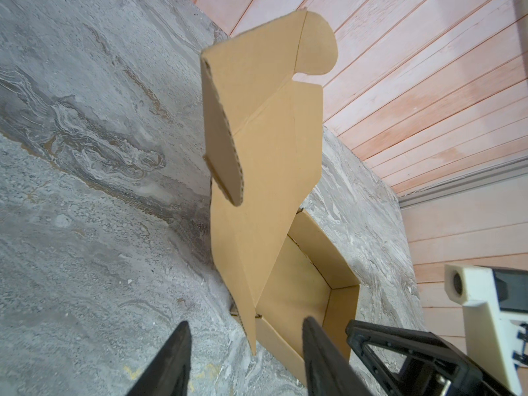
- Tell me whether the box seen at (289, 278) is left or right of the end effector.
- That's right.
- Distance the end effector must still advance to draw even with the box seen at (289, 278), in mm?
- It's 175 mm.
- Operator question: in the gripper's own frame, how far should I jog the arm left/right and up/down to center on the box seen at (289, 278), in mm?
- It's 60 mm to the right and 146 mm down in the gripper's frame.
